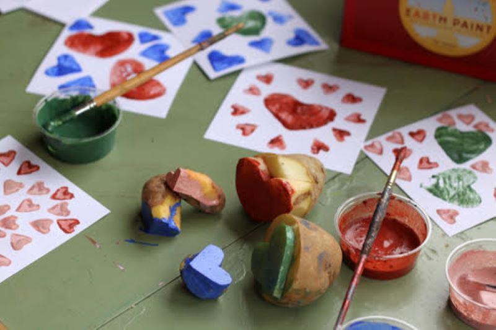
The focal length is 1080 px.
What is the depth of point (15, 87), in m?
0.867
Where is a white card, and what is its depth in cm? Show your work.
Position in the image: (295, 121)
Endpoints: (219, 109), (373, 119)
Span in the image = sqrt((373 - 219)^2 + (119 - 109)^2) = 154 px
True span: about 12.1 cm
Depth = focal length * true span / span in the image = 1080 * 12.1 / 154 = 84.9 cm
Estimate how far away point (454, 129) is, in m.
0.838
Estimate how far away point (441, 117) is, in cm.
84.8
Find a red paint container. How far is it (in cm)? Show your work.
Position in the image: (389, 238)
Endpoints: (334, 220), (422, 246)
Span in the image = sqrt((422 - 334)^2 + (246 - 220)^2) = 92 px
True span: about 6.3 cm
Depth = focal length * true span / span in the image = 1080 * 6.3 / 92 = 74.0 cm
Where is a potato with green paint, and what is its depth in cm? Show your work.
Position in the image: (298, 266)
Endpoints: (270, 301), (318, 226)
Span in the image = sqrt((318 - 270)^2 + (301 - 226)^2) = 89 px
True span: about 5.7 cm
Depth = focal length * true span / span in the image = 1080 * 5.7 / 89 = 69.2 cm
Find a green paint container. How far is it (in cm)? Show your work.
Position in the image: (80, 128)
Endpoints: (35, 106), (115, 142)
Span in the image = sqrt((115 - 35)^2 + (142 - 106)^2) = 88 px
True span: about 6.6 cm
Depth = focal length * true span / span in the image = 1080 * 6.6 / 88 = 81.0 cm
